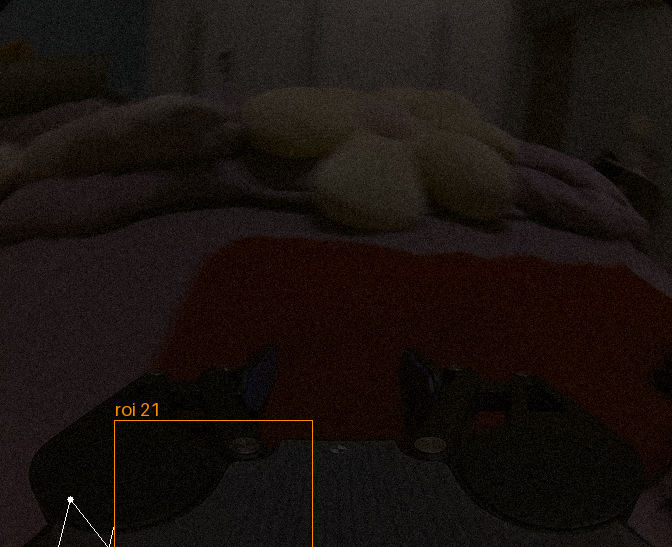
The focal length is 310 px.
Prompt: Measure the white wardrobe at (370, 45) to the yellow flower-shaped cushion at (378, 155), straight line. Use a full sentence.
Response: Going straight from the white wardrobe at (370, 45) to the yellow flower-shaped cushion at (378, 155) covers 166.4 cm.

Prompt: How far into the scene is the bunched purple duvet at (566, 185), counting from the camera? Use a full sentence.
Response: In this image, the depth of the bunched purple duvet at (566, 185) is roughly 49.7 cm.

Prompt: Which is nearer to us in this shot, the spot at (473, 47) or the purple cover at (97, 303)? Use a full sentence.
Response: Between the spot at (473, 47) and the purple cover at (97, 303), the one that comes first in depth is the purple cover at (97, 303).

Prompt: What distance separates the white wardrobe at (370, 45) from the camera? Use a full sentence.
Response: From where the picture was taken, the white wardrobe at (370, 45) is about 153.6 cm away.

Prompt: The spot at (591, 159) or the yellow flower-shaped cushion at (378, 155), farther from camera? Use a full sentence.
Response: Of the spot at (591, 159) and the yellow flower-shaped cushion at (378, 155), the one sitting further away is the spot at (591, 159).

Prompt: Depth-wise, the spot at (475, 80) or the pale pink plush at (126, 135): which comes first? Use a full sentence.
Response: Looking at the spot at (475, 80) and the pale pink plush at (126, 135), what sits nearer the lens is the pale pink plush at (126, 135).

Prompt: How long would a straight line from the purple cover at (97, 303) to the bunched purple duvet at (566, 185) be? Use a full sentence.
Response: Going straight from the purple cover at (97, 303) to the bunched purple duvet at (566, 185) covers 78.2 cm.

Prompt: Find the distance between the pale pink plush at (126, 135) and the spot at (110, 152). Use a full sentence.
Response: The real-world distance between the pale pink plush at (126, 135) and the spot at (110, 152) is approximately 4.5 cm.

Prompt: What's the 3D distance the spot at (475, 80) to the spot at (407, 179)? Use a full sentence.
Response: The straight-line distance between the spot at (475, 80) and the spot at (407, 179) is 178.6 cm.

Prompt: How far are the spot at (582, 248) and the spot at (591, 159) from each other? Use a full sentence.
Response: A string stretched from the spot at (582, 248) to the spot at (591, 159) would measure 252.2 cm.

